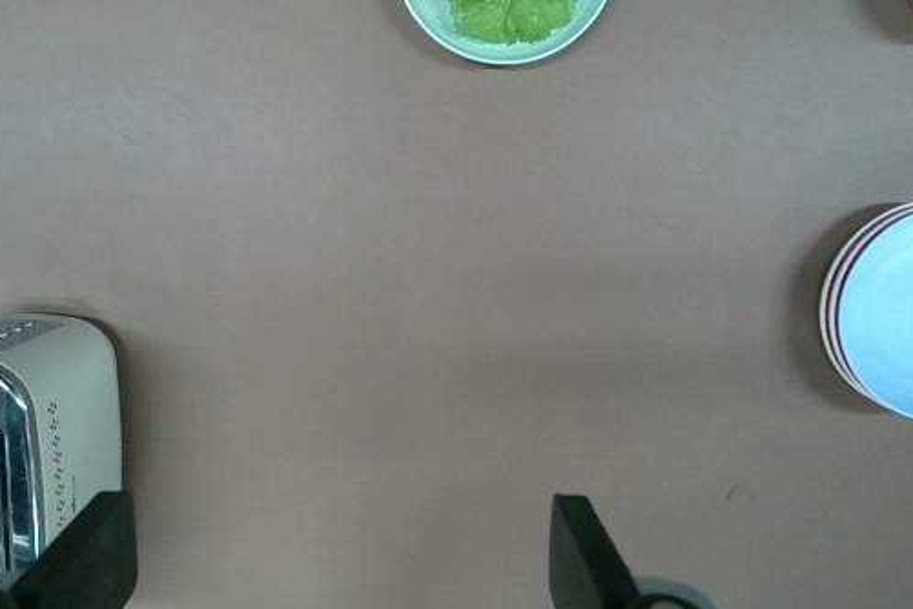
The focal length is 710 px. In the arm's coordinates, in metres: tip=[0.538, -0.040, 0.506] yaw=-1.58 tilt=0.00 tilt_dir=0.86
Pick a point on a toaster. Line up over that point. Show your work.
Toaster: pixel (13, 391)
Where the gripper would land: (377, 290)
Offset right in the picture: about -0.259 m
Offset up in the picture: about -0.048 m
Picture right, in the arm's axes = (cos(yaw), sin(yaw)) = (cos(-1.58), sin(-1.58)) = (-0.009, -1.000)
Picture up, in the arm's axes = (-sin(yaw), cos(yaw)) = (1.000, -0.009)
Move = offset right * picture right + offset up * picture up = -0.259 * (-0.009, -1.000) + (-0.048) * (1.000, -0.009) = (-0.046, 0.259) m
Target = tip + move = (0.538, -0.040) + (-0.046, 0.259) = (0.492, 0.219) m
Length of the move = sqrt((-0.046)^2 + 0.259^2) = 0.263 m
Lined up before the move (within 0.02 m)? 0.263 >= 0.02, so no
